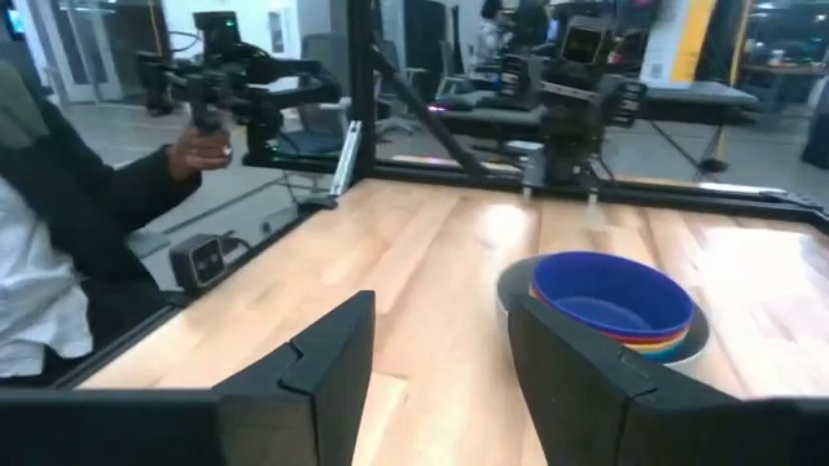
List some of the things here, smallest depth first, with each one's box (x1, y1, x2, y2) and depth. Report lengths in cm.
1. gray bowl: [496, 256, 710, 377]; 36.7 cm
2. blue bowl: [532, 252, 694, 338]; 37.3 cm

